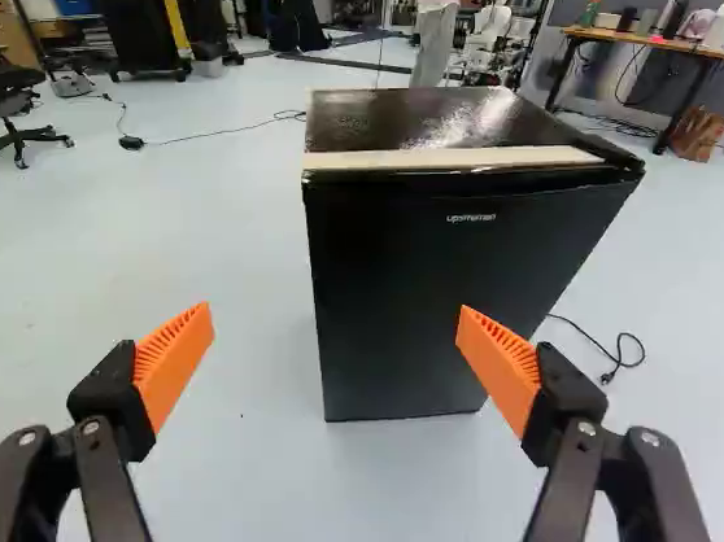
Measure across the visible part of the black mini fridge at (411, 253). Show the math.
Real span ≈ 45.6 cm
Edges: (311, 256), (592, 249)
Apparent span = √((592 − 311)² + (256 − 249)²) = 281 px
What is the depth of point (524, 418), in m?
0.119
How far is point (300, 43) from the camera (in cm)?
544.8
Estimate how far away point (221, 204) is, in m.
1.803
